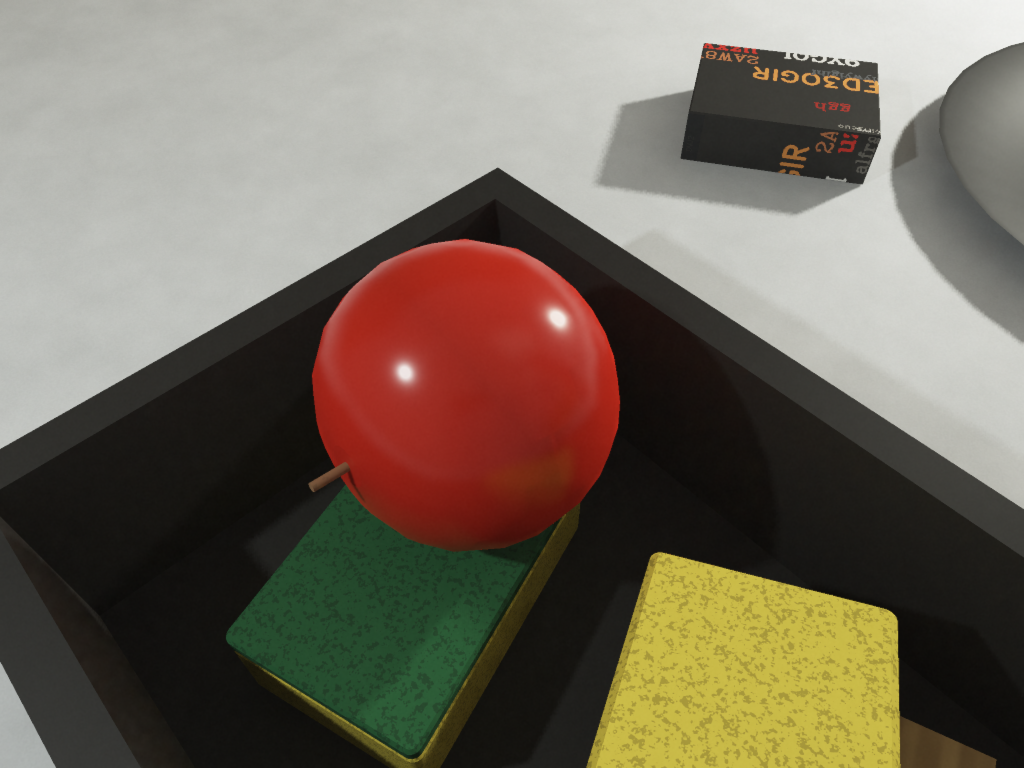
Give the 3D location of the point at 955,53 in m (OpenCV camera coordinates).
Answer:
(0.263, -0.196, 0.478)

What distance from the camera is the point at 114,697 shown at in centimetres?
18.8

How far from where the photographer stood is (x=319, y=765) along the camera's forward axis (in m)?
0.230

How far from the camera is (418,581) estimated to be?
0.228 meters

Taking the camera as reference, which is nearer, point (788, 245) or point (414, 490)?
point (414, 490)

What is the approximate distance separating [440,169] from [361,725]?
0.939 feet

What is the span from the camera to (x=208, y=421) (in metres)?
0.243

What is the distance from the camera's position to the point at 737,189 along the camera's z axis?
399mm

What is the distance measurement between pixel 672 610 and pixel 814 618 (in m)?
0.033

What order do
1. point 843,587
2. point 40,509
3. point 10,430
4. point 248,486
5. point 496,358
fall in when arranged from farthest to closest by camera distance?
point 10,430
point 248,486
point 843,587
point 40,509
point 496,358

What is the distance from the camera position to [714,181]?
15.87 inches

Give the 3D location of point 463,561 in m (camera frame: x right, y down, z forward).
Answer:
(-0.014, 0.051, 0.231)

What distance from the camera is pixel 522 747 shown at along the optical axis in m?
0.232

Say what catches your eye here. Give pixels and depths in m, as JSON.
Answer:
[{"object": "sponge", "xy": [391, 629], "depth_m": 0.219}]

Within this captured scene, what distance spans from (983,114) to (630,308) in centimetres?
28.5

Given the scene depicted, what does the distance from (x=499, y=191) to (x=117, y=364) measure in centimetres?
17.6

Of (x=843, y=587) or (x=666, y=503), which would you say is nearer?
(x=843, y=587)

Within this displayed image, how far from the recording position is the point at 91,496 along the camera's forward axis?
0.228 m
